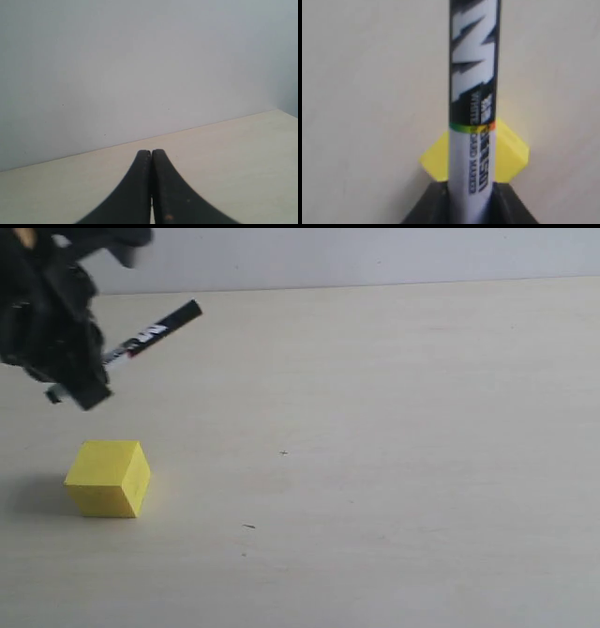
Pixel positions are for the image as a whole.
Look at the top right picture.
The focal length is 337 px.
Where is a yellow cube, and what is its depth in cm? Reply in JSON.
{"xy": [513, 154], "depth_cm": 24.6}
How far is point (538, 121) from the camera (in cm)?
29.7
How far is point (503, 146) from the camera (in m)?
0.245
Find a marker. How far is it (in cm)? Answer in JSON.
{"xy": [474, 71], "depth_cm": 9.1}
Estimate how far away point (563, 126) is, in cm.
29.2
